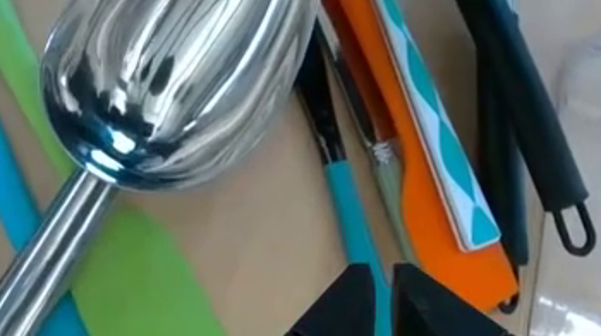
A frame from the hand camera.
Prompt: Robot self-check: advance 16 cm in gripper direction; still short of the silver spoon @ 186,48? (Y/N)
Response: N

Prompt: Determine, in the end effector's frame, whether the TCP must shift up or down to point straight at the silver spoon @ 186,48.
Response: up

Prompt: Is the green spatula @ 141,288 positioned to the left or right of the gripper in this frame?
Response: left

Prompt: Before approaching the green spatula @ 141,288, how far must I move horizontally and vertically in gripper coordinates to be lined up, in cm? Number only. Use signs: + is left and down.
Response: 7.2, 3.9

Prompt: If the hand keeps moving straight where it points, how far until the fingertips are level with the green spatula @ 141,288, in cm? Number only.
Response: 6.7

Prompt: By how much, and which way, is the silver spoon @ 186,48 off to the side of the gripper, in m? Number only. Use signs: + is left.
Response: 0.051

